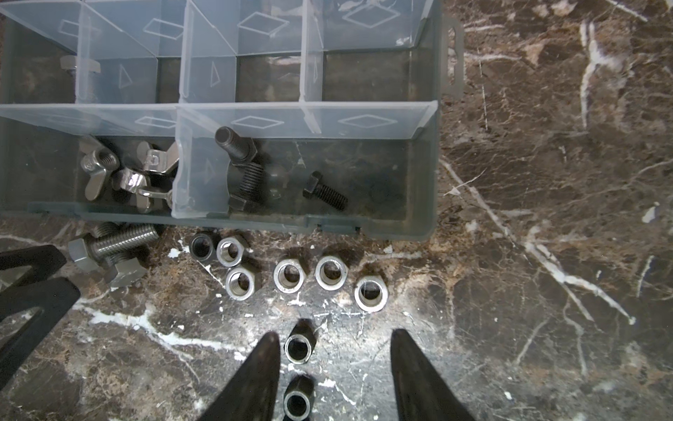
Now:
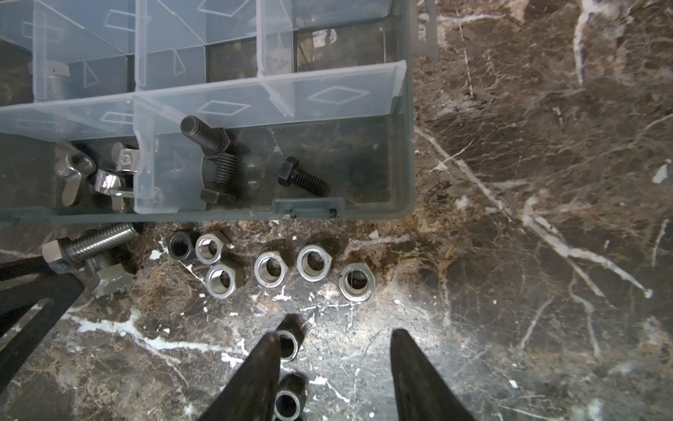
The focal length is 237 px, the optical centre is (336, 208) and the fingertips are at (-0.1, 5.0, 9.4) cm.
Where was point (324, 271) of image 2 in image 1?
[340, 281]
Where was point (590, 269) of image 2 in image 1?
[582, 295]
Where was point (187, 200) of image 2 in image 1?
[213, 204]
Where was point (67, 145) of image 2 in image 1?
[92, 140]
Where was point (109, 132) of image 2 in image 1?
[137, 132]
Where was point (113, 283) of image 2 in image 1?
[129, 277]
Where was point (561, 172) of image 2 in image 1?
[563, 205]
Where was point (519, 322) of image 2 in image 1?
[517, 339]
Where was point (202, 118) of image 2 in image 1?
[235, 128]
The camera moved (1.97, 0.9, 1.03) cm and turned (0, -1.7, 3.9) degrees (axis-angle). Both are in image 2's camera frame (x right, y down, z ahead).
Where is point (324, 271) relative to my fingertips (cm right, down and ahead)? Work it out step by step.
Same point in image 1: (340, 281)
Lens distortion: small
Corrected for the turn = (340, 281) rotated by (0, 1.7, -3.9) degrees = (352, 280)
Disparity in x = 352 − 324 = 28 px
Pixels from centre = 352 − 336 = 16 px
Depth = (focal length × move right − pixels from centre × move ahead) ÷ disparity = (237 × 1.97 − 16 × 1.03) ÷ 28 = (466.89 − 16.48) ÷ 28 = 450.41 ÷ 28 = 16.1 cm
Right of the camera ≈ -0.8 cm
Down from the camera ≈ 3.9 cm
From the fingertips = (right, down, depth) − fingertips = (-0.8, 3.9, 16.1) − (-0.1, 5.0, 9.4) = (-0.7, -1.1, 6.7) cm
Would the fingertips close on that exact spot? no
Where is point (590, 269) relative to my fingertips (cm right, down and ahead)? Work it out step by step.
Same point in image 1: (582, 295)
Lens distortion: small
Corrected for the turn = (582, 295) rotated by (0, 1.7, -3.9) degrees = (603, 280)
Disparity in x = 603 − 590 = 13 px
Pixels from centre = 603 − 336 = 267 px
Depth = (focal length × move right − pixels from centre × move ahead) ÷ disparity = (237 × 1.97 − 267 × 1.03) ÷ 13 = (466.89 − 275.01) ÷ 13 = 191.88 ÷ 13 = 14.8 cm
Right of the camera ≈ 15.9 cm
Down from the camera ≈ 3.5 cm
From the fingertips = (right, down, depth) − fingertips = (15.9, 3.5, 14.8) − (-0.1, 5.0, 9.4) = (16.0, -1.5, 5.4) cm
Would the fingertips close on that exact spot? no
